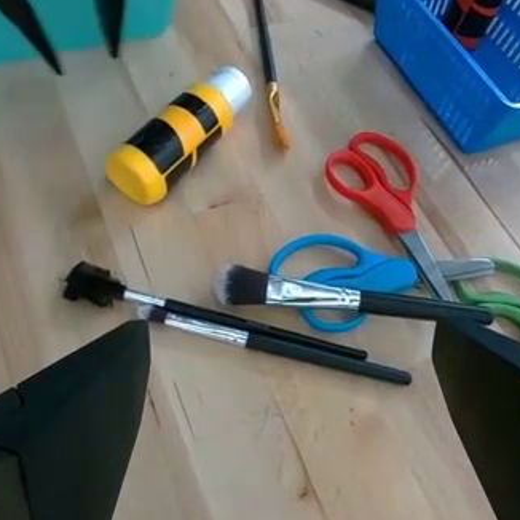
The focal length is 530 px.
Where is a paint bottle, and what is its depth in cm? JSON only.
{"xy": [153, 158], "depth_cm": 27.1}
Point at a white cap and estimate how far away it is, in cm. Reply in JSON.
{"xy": [232, 83], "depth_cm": 30.9}
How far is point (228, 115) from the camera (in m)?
0.31
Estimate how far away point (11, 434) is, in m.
0.06
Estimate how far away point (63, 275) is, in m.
0.26
